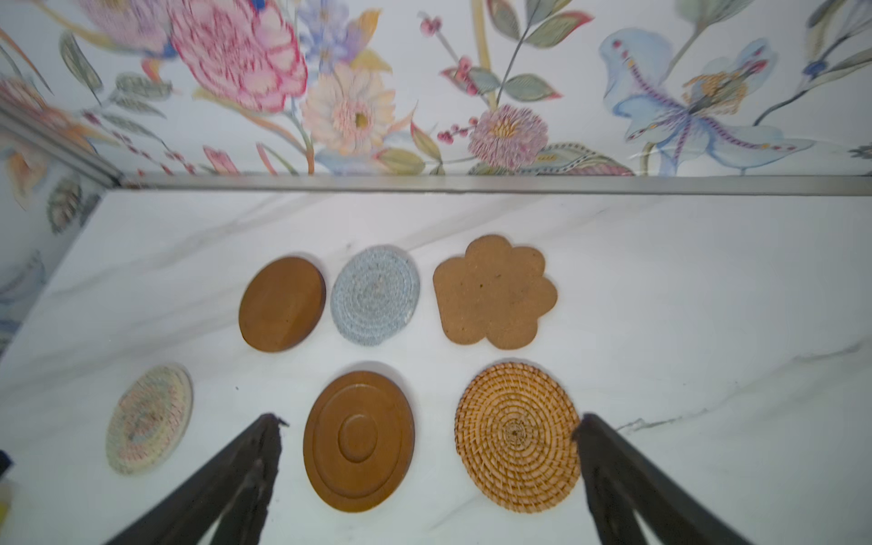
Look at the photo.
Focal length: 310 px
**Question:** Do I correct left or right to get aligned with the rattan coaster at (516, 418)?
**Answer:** That's right.

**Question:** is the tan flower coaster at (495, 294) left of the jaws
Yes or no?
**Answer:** No.

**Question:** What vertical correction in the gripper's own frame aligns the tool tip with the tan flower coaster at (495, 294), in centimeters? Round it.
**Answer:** The gripper's vertical error to the tan flower coaster at (495, 294), expressed in its own frame, is 8 centimeters down.

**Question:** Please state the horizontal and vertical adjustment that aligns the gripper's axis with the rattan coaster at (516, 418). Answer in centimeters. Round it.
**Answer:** The in-plane displacement from the gripper axis to the rattan coaster at (516, 418) amounts to 8 centimeters right and 15 centimeters down.

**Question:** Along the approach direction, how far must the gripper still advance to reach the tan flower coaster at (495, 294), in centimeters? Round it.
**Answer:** The tan flower coaster at (495, 294) is 21 centimeters ahead.

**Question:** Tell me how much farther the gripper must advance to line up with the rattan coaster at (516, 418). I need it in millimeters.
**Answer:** It's 121 millimeters.

